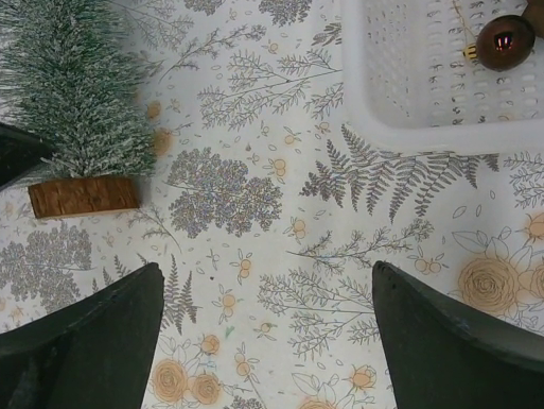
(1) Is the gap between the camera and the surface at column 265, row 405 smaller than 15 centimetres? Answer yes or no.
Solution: no
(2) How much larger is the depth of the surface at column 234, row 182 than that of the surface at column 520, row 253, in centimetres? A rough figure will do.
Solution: 10 centimetres
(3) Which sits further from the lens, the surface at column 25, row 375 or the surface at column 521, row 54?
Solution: the surface at column 521, row 54
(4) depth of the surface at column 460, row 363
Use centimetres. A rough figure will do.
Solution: 8 centimetres
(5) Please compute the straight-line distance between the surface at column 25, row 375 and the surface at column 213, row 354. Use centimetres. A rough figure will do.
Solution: 33 centimetres
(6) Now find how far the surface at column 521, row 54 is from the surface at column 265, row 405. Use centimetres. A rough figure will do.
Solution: 33 centimetres
